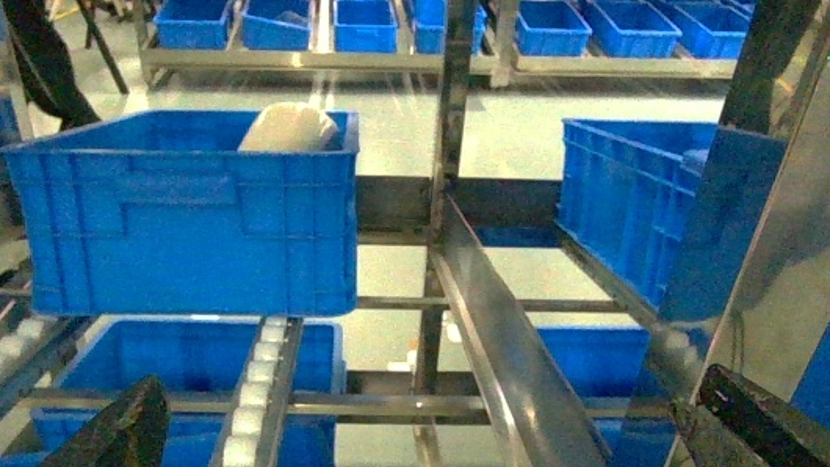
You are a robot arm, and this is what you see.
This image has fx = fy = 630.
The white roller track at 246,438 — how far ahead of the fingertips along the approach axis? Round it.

25 cm

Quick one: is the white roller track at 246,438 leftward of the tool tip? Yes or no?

Yes

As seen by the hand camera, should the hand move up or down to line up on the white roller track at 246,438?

Down

